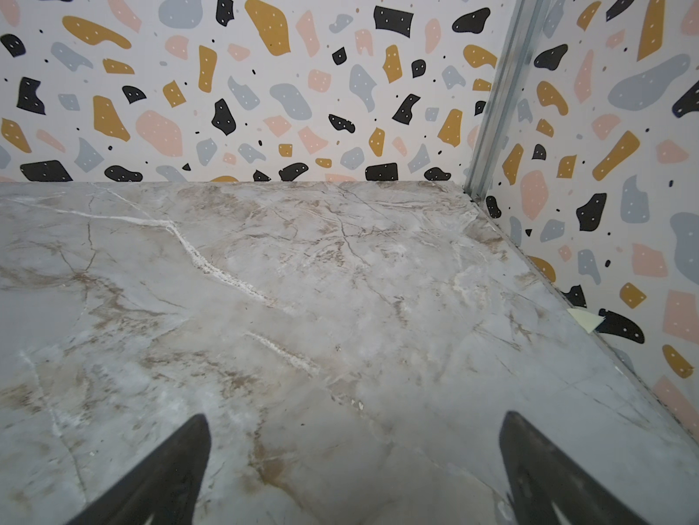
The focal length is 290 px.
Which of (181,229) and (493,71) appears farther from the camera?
(493,71)

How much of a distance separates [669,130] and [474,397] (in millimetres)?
283

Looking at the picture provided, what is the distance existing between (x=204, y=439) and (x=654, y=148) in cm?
39.9

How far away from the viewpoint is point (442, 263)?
0.323m

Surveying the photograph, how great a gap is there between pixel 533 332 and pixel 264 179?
1.371 ft

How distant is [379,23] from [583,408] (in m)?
0.444

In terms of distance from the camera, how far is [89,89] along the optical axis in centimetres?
38.7

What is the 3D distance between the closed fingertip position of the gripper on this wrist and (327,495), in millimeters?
99

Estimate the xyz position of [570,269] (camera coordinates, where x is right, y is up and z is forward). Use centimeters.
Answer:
(27.0, -0.8, 35.2)

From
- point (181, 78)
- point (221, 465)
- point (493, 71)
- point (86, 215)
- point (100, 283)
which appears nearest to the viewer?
point (221, 465)

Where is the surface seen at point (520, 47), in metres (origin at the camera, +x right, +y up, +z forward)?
(0.234, 0.274, 0.392)

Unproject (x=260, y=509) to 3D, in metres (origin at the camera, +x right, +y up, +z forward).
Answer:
(-0.047, -0.122, 0.158)

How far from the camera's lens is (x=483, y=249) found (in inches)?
13.63

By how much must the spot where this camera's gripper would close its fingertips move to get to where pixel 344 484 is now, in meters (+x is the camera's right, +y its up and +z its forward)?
(-0.004, -0.068, 0.073)

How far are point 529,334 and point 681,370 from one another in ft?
0.436

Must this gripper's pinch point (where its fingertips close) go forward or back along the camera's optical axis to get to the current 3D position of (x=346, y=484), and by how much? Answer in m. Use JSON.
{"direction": "forward", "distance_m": 0.073}

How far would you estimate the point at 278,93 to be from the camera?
1.357ft

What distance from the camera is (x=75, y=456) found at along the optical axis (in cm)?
17.3

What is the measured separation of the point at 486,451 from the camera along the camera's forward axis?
7.20 inches

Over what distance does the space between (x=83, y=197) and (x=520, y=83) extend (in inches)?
24.15

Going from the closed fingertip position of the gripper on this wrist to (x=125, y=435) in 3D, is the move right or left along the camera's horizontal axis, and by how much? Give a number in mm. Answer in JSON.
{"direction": "left", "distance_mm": 137}

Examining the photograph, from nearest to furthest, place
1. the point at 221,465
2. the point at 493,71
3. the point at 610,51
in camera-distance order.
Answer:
the point at 221,465
the point at 610,51
the point at 493,71

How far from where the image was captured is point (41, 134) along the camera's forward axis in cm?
40.8

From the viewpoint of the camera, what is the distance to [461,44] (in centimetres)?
40.4

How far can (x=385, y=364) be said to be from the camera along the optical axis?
22.6 centimetres

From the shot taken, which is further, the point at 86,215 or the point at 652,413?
the point at 86,215
